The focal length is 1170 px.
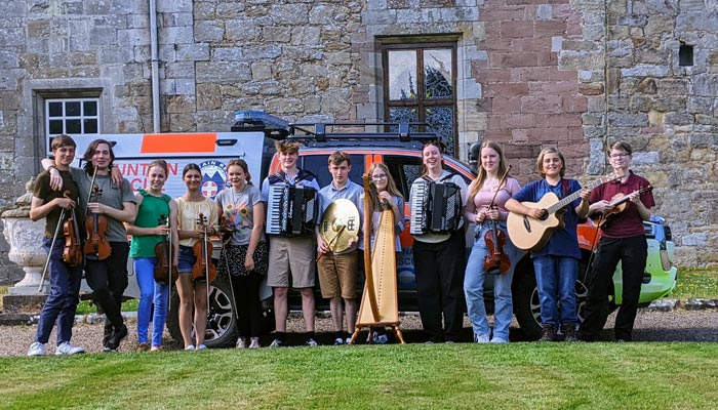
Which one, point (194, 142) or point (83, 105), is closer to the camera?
point (194, 142)

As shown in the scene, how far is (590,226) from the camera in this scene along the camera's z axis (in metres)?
10.1

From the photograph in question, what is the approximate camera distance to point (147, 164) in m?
10.6

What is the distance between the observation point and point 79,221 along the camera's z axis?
9.08 m

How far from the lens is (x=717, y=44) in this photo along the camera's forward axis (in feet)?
54.7

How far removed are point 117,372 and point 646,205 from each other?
4.50 m

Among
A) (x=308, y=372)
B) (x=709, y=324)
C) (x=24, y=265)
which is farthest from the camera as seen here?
(x=24, y=265)

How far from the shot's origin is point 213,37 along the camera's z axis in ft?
56.2

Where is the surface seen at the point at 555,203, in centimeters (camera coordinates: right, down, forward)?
(156, -1, 931)

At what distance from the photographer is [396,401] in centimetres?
638

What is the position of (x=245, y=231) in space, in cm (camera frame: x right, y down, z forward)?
(-95, 22, 985)

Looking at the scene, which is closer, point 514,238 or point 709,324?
point 514,238

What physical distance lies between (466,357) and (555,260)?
1.82m

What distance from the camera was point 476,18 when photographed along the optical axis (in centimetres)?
1678

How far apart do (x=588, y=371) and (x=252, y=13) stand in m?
11.0

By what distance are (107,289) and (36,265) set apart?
5.05 metres

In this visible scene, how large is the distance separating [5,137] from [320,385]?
11960 millimetres

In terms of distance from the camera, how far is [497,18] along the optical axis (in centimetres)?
1675

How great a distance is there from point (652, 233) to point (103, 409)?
579 cm

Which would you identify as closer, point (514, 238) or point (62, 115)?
point (514, 238)

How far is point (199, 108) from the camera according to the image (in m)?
17.1

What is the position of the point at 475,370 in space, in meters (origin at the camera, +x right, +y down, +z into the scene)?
(0.73, 1.04, 7.36)

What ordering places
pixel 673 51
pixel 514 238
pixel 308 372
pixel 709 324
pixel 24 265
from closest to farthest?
pixel 308 372 < pixel 514 238 < pixel 709 324 < pixel 24 265 < pixel 673 51
